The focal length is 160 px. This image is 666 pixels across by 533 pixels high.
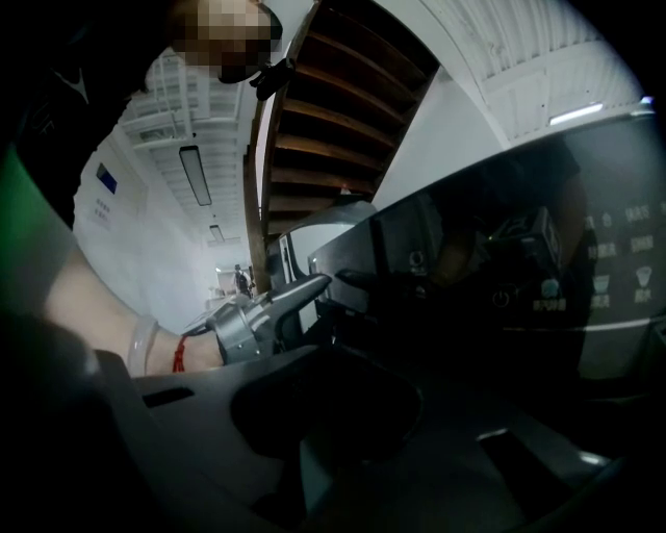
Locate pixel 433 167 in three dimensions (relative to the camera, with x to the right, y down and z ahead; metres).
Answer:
(0.918, -0.920, 1.175)

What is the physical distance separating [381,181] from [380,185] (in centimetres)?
5.0

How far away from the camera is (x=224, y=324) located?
0.386 ft

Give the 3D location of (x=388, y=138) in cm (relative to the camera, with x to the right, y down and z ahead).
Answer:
(55.9, -131.2, 131.3)

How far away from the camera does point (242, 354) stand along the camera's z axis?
0.386 ft

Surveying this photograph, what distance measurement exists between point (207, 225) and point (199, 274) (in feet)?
4.40

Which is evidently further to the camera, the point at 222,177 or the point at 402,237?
the point at 222,177

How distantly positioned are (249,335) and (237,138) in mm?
2294

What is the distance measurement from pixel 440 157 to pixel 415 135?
354 millimetres

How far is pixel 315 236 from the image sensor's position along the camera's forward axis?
57.9 cm

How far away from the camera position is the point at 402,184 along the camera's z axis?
1.46 m

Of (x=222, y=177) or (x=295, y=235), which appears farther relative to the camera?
(x=222, y=177)

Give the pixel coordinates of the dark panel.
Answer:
(583, 280)

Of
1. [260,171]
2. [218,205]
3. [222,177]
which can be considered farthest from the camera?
[218,205]

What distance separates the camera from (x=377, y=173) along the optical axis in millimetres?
1587

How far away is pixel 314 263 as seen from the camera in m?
0.27

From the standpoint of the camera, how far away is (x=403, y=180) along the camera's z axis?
143.8cm

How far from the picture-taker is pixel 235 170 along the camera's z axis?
1.91 meters
